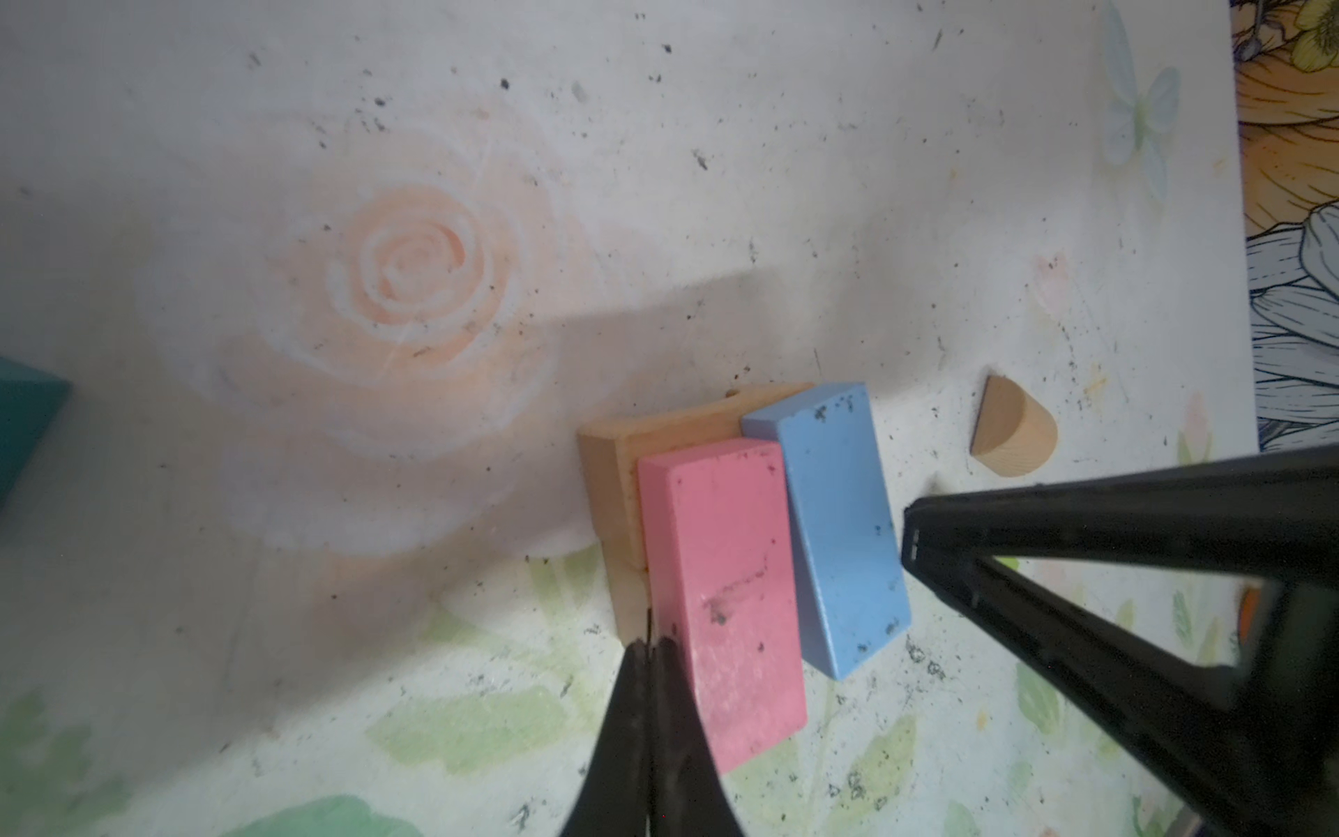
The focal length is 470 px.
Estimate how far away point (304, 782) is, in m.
0.102
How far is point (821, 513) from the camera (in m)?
0.106
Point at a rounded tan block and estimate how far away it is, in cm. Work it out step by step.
Pixel: (1015, 437)
Edge pixels: (977, 420), (1057, 440)
Apparent size = √((1057 - 977)² + (440 - 420)²) = 82 px
True size ≈ 3.4 cm
Depth = focal length × true size / apparent size = 470 × 3.4 / 82 = 19.5 cm
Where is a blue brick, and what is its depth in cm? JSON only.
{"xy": [853, 602], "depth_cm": 11.1}
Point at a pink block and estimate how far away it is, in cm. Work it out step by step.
Pixel: (713, 489)
Edge pixels: (654, 613), (795, 599)
Apparent size = √((795 - 654)² + (613 - 599)²) = 142 px
True size ≈ 3.1 cm
Depth = focal length × true size / apparent size = 470 × 3.1 / 142 = 10.3 cm
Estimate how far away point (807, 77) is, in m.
0.163
